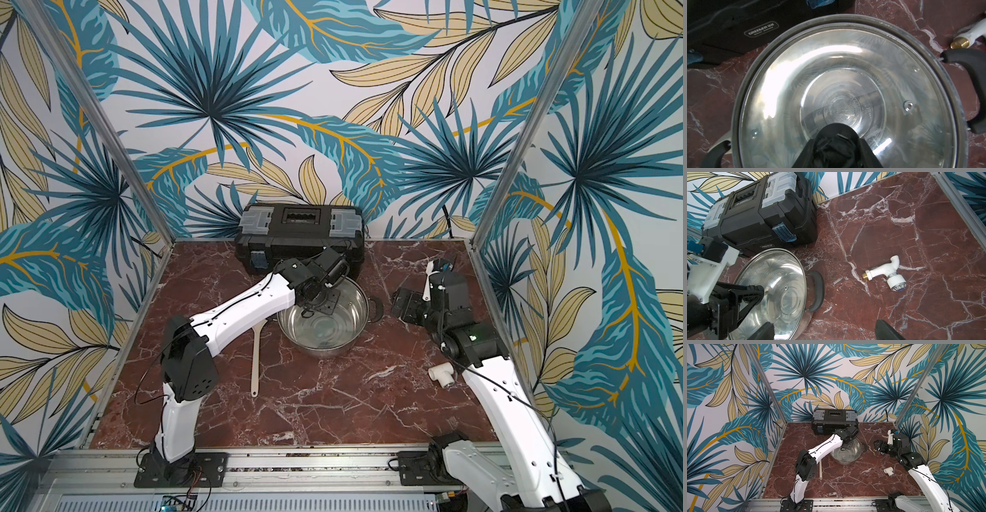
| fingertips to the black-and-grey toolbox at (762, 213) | 348 millimetres |
